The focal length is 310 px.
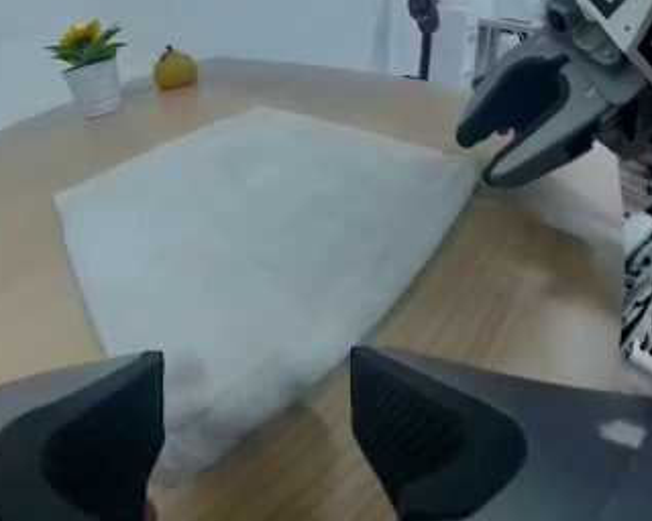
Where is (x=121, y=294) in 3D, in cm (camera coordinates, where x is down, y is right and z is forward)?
(2.5, -12.2, 16.3)

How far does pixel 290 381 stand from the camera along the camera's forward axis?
0.442 feet

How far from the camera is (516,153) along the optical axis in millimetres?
199

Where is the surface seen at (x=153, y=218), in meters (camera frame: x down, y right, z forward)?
(-0.030, -0.135, 0.216)

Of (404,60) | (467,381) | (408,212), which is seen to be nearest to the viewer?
(467,381)

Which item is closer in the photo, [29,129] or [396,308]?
[396,308]

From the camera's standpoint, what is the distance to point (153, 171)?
0.887ft

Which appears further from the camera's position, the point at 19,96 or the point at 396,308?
the point at 19,96

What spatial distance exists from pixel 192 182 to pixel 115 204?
0.075 m

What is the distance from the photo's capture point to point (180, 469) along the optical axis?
10.5 centimetres

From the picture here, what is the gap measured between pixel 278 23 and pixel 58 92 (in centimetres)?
81.5

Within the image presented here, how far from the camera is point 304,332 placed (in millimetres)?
152

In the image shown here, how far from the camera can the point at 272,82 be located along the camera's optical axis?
1.665 feet

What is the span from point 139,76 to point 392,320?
0.929 meters

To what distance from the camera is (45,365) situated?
12.5 cm

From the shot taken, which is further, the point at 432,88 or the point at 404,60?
the point at 404,60

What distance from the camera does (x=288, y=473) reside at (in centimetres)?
11.0

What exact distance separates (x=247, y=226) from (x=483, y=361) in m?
0.162

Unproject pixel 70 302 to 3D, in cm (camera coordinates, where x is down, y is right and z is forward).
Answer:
(3.4, -15.9, 15.6)

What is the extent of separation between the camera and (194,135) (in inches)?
13.01

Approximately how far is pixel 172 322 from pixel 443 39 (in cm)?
228.9

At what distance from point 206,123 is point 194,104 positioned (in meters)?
0.109

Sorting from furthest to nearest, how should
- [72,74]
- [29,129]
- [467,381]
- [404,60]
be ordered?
1. [404,60]
2. [29,129]
3. [72,74]
4. [467,381]
